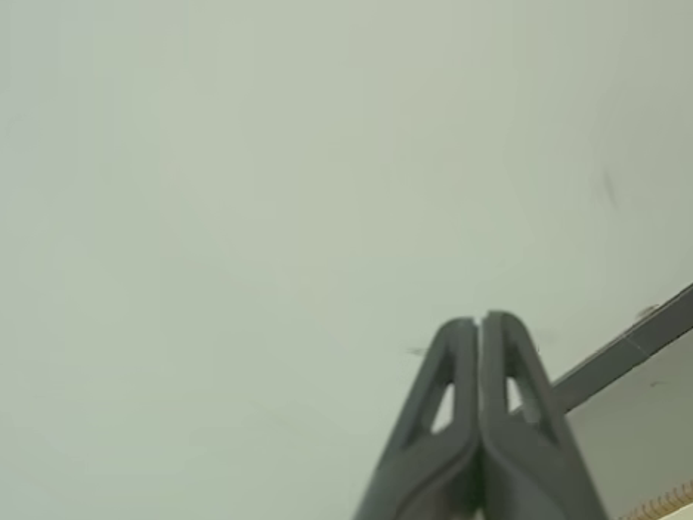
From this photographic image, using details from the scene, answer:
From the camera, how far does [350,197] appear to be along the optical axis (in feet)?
2.099

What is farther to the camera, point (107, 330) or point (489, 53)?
point (107, 330)

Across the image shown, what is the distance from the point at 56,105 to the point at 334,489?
549mm

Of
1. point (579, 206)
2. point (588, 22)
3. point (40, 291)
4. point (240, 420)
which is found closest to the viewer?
point (588, 22)

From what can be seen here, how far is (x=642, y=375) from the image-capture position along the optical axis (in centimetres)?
71.2

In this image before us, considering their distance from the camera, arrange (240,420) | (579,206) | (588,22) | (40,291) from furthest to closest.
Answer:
(240,420), (40,291), (579,206), (588,22)

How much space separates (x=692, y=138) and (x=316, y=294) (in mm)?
363

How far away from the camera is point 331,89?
57.9 centimetres

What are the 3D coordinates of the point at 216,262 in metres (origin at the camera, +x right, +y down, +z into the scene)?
(-0.118, 0.003, 0.703)

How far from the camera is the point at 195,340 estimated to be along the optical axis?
2.528ft

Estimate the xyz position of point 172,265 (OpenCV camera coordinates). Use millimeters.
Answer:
(-159, 6, 711)

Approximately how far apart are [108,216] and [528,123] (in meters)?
0.374

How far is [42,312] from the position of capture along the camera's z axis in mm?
767

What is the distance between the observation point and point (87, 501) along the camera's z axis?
98.0 centimetres

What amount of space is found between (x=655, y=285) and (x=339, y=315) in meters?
0.307

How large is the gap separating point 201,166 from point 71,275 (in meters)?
0.191

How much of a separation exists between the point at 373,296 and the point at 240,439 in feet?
0.921

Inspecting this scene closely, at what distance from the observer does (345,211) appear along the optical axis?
2.135 feet

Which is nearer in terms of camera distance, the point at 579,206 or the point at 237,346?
the point at 579,206

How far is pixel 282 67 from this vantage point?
57.4cm

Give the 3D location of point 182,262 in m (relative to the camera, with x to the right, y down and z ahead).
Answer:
(-0.149, 0.004, 0.707)

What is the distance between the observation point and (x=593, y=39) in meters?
0.529
